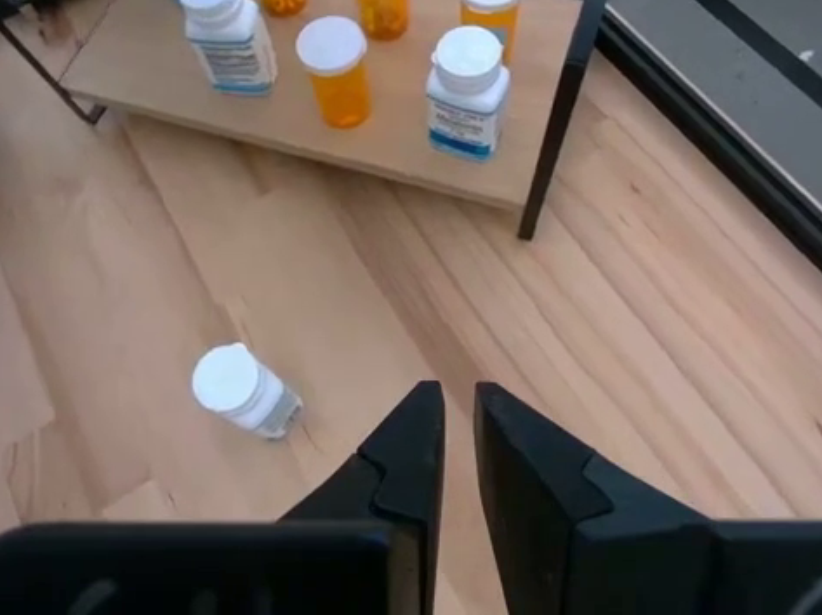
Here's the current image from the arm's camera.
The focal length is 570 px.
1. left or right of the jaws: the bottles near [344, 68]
Left
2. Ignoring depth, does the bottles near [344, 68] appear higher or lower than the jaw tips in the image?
Higher
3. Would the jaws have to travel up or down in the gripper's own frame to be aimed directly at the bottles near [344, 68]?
Up
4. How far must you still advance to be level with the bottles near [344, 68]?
30.0 centimeters
